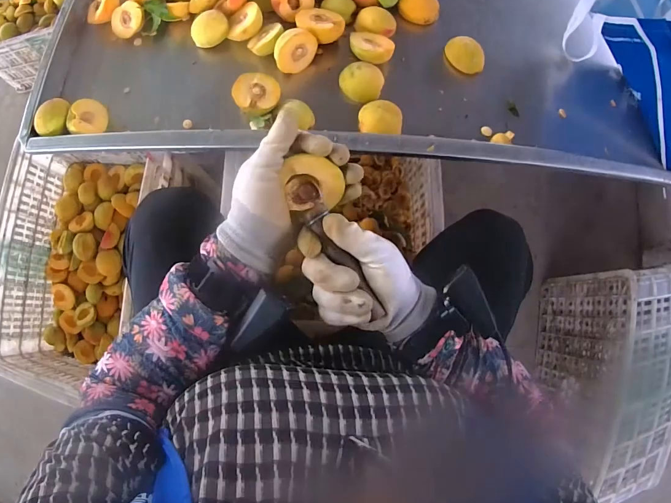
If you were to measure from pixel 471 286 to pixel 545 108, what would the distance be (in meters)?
0.367

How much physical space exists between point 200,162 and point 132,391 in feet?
1.357

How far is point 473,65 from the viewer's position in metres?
0.475

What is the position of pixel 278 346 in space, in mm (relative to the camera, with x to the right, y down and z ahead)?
(-64, 113, 438)

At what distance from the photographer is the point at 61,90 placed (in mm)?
448

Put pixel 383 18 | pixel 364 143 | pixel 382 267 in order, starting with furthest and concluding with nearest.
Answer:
pixel 383 18, pixel 364 143, pixel 382 267

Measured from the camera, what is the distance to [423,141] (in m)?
0.423

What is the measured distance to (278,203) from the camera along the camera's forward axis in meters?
0.313

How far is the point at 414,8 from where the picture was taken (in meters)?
0.476

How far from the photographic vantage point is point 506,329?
0.464 metres

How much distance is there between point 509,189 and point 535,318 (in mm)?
337

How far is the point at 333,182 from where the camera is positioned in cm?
32.8

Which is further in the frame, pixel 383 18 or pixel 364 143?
pixel 383 18

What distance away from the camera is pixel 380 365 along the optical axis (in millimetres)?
436

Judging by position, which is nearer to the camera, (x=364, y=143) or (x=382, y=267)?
(x=382, y=267)

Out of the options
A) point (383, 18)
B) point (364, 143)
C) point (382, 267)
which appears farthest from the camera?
point (383, 18)

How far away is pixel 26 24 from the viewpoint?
0.662 meters

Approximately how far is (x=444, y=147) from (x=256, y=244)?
0.251 metres

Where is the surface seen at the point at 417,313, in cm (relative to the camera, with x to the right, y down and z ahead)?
(7.9, 5.9, 35.1)

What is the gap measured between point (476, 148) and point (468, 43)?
17.6 centimetres

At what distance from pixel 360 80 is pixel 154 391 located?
1.404 feet

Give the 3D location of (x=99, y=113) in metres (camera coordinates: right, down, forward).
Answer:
(-0.325, -0.192, 0.430)
